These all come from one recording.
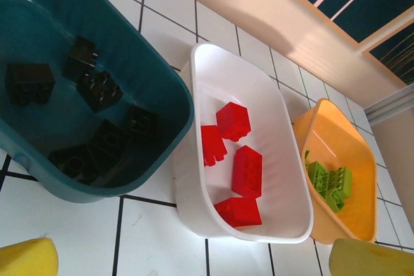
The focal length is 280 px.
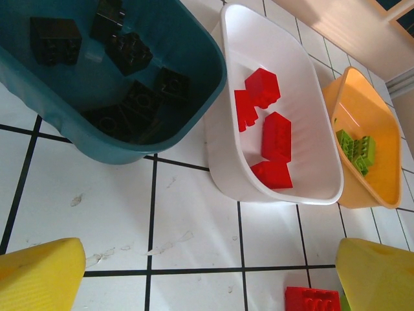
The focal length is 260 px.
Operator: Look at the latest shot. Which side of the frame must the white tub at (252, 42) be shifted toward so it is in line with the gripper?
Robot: Left
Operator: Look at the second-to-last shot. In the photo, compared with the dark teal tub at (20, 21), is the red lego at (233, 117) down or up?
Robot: Down
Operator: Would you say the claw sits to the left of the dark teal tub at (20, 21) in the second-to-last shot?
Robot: No
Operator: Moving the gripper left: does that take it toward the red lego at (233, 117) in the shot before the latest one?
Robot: No
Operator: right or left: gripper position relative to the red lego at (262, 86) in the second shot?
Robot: Left
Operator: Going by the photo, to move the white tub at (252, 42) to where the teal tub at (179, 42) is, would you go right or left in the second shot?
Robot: Left
